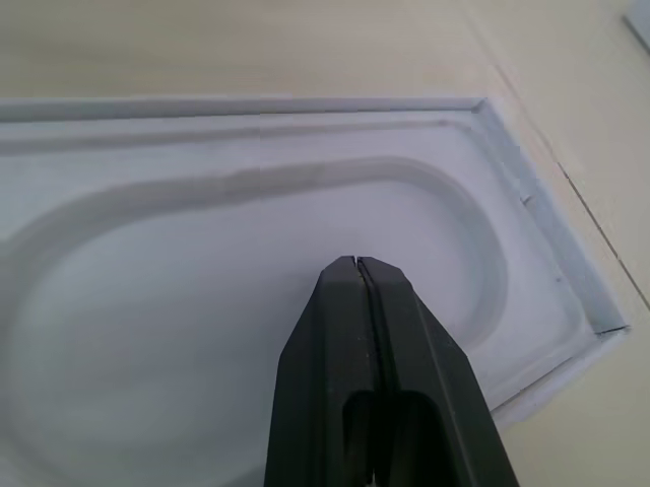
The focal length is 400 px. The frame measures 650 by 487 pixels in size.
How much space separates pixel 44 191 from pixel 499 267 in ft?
0.420

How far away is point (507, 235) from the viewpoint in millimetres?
138

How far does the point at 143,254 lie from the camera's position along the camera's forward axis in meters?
0.090

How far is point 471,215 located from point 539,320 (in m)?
0.040

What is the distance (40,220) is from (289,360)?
6.0cm

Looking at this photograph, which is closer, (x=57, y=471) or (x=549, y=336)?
(x=57, y=471)

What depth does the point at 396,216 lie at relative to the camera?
0.125 m

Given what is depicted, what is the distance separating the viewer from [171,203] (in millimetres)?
95

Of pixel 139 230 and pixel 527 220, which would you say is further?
pixel 527 220

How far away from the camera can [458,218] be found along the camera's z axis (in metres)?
0.136

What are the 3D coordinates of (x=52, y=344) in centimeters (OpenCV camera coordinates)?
(-5.2, 2.0, 7.8)

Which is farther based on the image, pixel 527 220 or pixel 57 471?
pixel 527 220

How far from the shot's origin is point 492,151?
156mm

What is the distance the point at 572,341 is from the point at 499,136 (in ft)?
0.263

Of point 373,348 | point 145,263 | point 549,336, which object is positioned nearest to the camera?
point 373,348

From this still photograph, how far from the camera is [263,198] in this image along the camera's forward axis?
0.106 metres

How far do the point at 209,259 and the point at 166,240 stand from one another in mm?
11

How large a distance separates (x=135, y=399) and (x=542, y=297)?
124 mm

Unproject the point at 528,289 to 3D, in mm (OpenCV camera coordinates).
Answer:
(69, 16, 132)

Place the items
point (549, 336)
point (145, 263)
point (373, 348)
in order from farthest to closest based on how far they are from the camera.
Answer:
1. point (549, 336)
2. point (145, 263)
3. point (373, 348)

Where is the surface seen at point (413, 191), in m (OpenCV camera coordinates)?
(0.031, -0.017, 0.132)

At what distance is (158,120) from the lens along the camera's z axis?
0.101 m

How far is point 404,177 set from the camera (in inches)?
5.24
